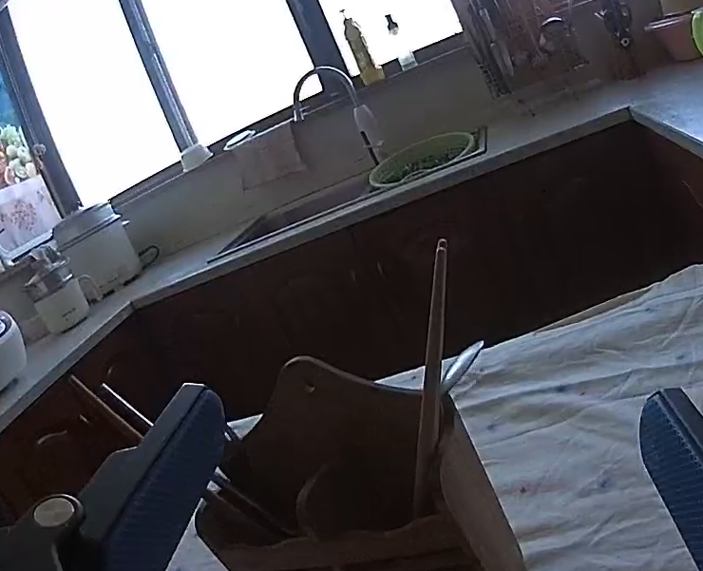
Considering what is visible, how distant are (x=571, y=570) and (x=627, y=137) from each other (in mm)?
1094

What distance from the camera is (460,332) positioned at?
1431mm

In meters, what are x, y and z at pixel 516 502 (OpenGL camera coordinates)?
(0.113, -0.158, -0.389)

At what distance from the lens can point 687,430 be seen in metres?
0.089

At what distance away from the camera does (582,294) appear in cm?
132.5

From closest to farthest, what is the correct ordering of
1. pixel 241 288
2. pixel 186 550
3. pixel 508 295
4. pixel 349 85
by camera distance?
pixel 186 550
pixel 508 295
pixel 241 288
pixel 349 85

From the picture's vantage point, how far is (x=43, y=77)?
2214mm

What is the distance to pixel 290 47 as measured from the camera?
6.487 feet

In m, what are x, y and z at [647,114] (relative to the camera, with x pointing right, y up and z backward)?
(0.564, 0.324, -0.987)

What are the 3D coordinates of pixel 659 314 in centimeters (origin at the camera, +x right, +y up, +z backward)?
(28.3, -3.2, -48.9)

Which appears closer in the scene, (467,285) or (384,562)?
(384,562)

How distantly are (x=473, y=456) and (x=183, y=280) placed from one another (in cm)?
136.5

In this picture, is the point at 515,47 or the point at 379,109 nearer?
the point at 515,47

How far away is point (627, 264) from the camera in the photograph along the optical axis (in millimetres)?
1271

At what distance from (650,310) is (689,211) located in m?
0.587

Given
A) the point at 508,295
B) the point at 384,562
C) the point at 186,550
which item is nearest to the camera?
the point at 384,562

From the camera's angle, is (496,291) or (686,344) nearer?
(686,344)

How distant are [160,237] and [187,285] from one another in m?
0.702

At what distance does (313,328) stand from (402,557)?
1.255m

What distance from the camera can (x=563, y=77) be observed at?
1483mm

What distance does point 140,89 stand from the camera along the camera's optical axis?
2147 millimetres

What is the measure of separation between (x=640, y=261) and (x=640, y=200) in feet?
0.495

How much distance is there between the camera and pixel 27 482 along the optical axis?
3.604 feet
